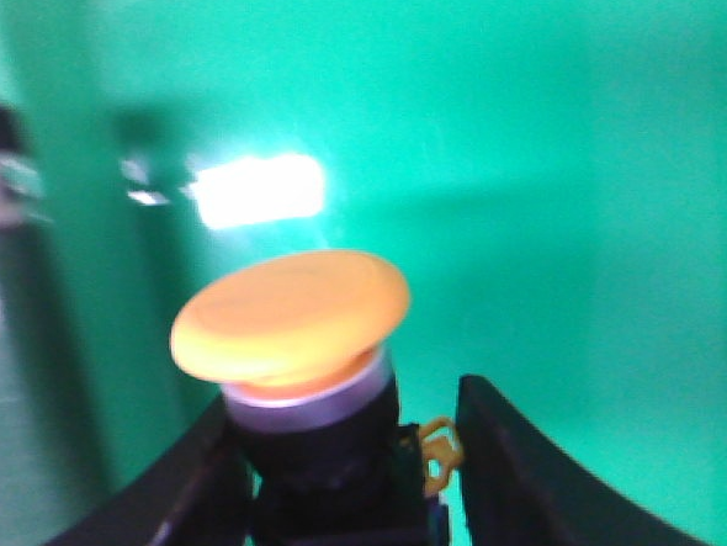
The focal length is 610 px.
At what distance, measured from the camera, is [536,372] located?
0.19m

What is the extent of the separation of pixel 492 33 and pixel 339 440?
0.429 feet

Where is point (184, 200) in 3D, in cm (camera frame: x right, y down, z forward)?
(-5.5, -2.2, 18.5)

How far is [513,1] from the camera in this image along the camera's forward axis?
17.0 cm

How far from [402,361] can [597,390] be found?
61mm

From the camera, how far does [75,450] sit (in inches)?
5.64

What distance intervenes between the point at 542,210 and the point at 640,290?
0.125 ft

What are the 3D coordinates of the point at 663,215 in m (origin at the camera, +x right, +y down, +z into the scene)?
(0.087, -0.017, 0.180)

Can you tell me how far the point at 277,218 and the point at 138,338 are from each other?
2.10 inches

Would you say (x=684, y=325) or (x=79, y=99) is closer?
(x=79, y=99)

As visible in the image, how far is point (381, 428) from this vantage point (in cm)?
9.2

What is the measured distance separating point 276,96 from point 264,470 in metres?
0.12

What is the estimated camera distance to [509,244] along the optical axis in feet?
0.60

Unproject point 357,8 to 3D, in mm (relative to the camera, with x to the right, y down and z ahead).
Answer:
(-2, -75, 172)

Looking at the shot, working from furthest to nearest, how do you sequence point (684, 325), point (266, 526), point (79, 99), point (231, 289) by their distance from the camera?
point (684, 325), point (79, 99), point (231, 289), point (266, 526)

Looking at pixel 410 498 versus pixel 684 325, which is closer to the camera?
pixel 410 498

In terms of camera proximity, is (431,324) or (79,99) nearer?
(79,99)

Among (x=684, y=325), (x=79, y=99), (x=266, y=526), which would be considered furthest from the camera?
(x=684, y=325)

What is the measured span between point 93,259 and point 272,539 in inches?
4.38

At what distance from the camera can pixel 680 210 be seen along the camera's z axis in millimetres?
180

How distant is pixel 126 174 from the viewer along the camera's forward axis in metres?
0.18

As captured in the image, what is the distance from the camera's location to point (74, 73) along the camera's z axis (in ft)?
0.54

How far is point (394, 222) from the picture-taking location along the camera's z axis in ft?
0.60
